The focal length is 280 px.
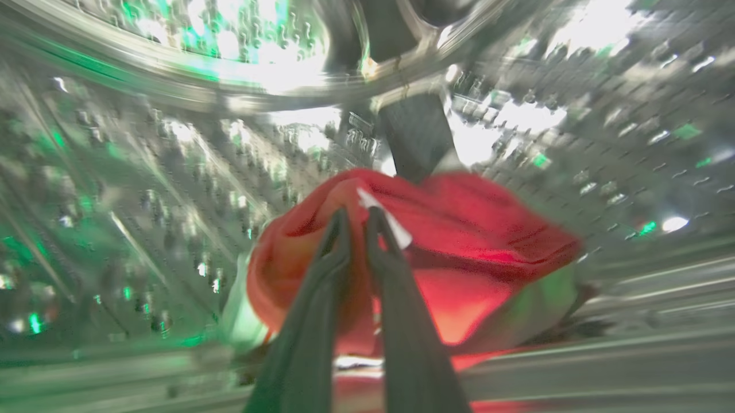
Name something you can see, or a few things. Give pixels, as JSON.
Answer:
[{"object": "drum", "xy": [144, 172]}]

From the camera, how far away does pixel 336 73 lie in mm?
304

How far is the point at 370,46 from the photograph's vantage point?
0.973 feet
